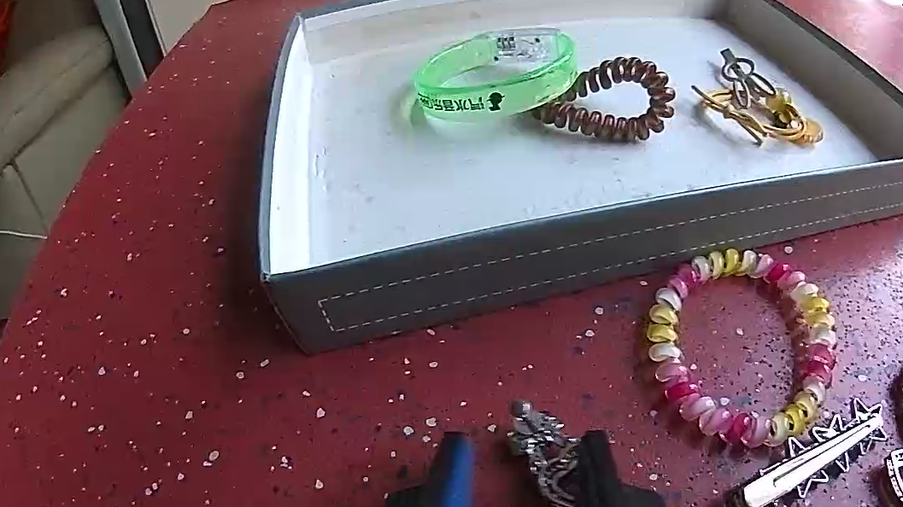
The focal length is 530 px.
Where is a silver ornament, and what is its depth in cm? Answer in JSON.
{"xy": [544, 461], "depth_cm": 13.1}
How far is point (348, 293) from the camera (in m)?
0.14
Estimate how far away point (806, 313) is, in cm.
15.7
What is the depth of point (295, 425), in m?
0.14
